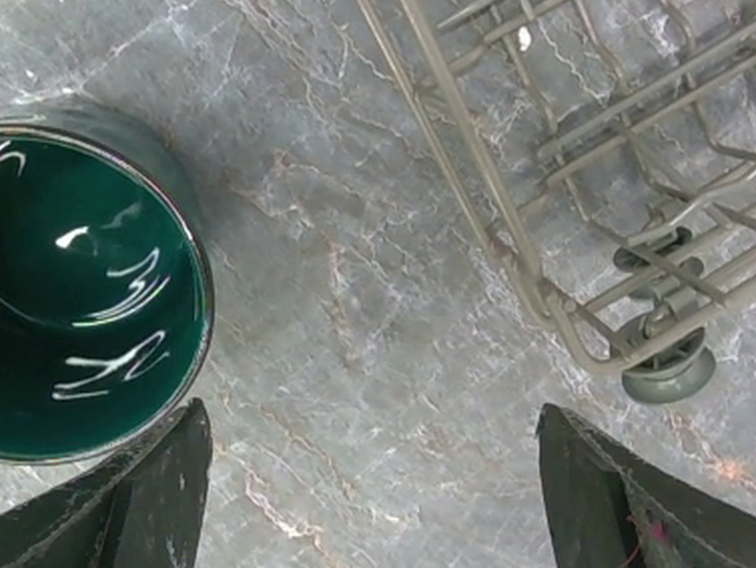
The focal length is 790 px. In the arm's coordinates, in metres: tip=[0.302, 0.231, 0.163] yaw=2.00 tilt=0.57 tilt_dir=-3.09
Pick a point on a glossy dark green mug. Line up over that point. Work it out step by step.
Glossy dark green mug: pixel (23, 281)
Going straight down, the gripper lands at: (282, 237)
Gap right in the picture ≈ -0.089 m
Gap up in the picture ≈ -0.009 m
Picture right, in the arm's axes = (cos(yaw), sin(yaw)) = (cos(2.00), sin(2.00)) = (-0.416, 0.909)
Picture up, in the arm's axes = (-sin(yaw), cos(yaw)) = (-0.909, -0.416)
Move = gap right × picture right + gap up × picture up = -0.089 × (-0.416, 0.909) + (-0.009) × (-0.909, -0.416) = (0.045, -0.077) m
Target = tip + move = (0.302, 0.231) + (0.045, -0.077) = (0.347, 0.154) m
Length of the move = √(0.045² + (-0.077)²) = 0.089 m
Lined up already (within 0.02 m)? 0.089 ≥ 0.02, so no
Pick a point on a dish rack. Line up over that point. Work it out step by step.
Dish rack: pixel (656, 133)
Going straight down, the gripper lands at: (282, 237)
Gap right in the picture ≈ 0.147 m
Gap up in the picture ≈ 0.033 m
Picture right, in the arm's axes = (cos(yaw), sin(yaw)) = (cos(2.00), sin(2.00)) = (-0.416, 0.909)
Picture up, in the arm's axes = (-sin(yaw), cos(yaw)) = (-0.909, -0.416)
Move = gap right × picture right + gap up × picture up = 0.147 × (-0.416, 0.909) + 0.033 × (-0.909, -0.416) = (-0.091, 0.120) m
Target = tip + move = (0.302, 0.231) + (-0.091, 0.120) = (0.211, 0.351) m
Length of the move = √((-0.091)² + 0.120²) = 0.151 m
Lined up already (within 0.02 m)? 0.151 ≥ 0.02, so no
